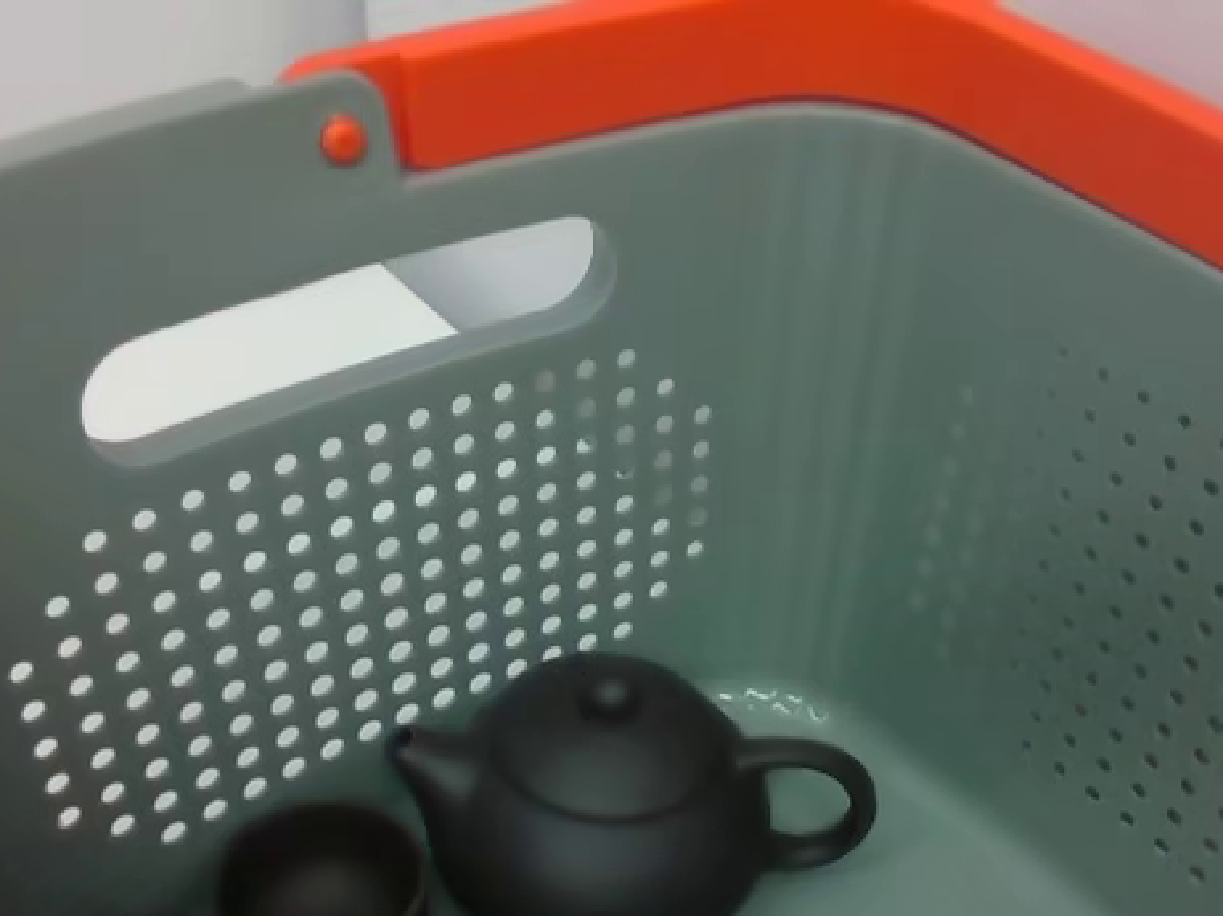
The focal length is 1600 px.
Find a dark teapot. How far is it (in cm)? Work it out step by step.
Pixel: (596, 819)
Opposite edges: (448, 885), (757, 739)
Size in the image = √((757 − 448)² + (885 − 739)²) = 342 px
True size ≈ 7.5 cm
Distance from the camera = focal length × true size ÷ size in the image = 1600 × 7.5 ÷ 342 = 35.1 cm
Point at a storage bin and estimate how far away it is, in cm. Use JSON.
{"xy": [1036, 435], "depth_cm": 33.4}
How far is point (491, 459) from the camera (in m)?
0.34
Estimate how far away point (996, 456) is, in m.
0.34
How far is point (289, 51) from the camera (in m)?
0.60
